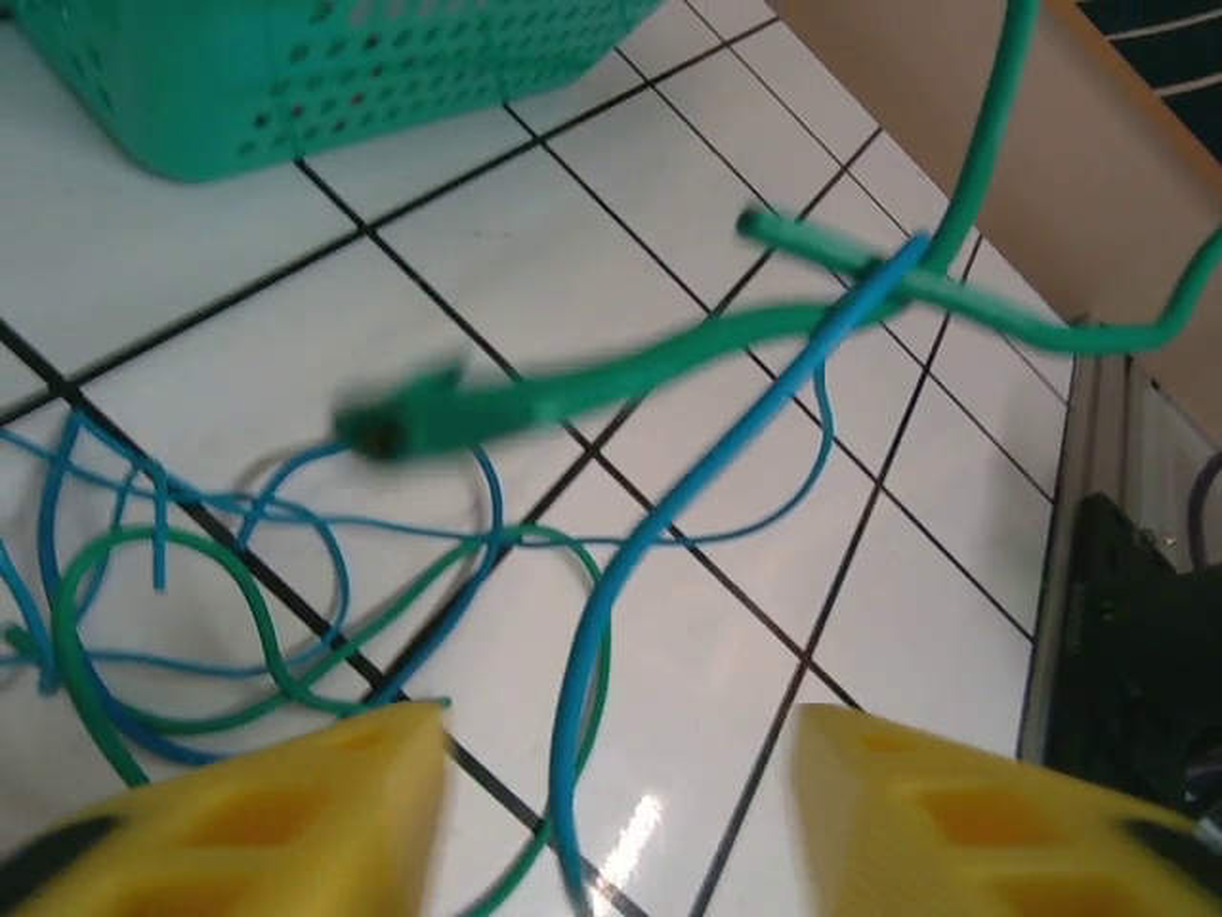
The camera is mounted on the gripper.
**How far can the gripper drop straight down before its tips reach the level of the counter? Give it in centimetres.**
9.9

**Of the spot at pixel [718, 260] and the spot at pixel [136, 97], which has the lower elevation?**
spot at pixel [718, 260]

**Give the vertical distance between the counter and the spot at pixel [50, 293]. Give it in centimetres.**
0.0

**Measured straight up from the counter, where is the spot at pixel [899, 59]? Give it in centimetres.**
2.0

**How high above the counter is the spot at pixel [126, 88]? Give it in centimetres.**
3.1

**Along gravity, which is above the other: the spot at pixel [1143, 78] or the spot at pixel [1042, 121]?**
spot at pixel [1143, 78]

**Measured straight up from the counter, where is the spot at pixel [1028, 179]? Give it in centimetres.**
2.9

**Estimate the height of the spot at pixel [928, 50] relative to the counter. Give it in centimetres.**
3.7

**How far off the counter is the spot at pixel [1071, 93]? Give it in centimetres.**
7.9

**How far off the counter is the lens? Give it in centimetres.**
18.3

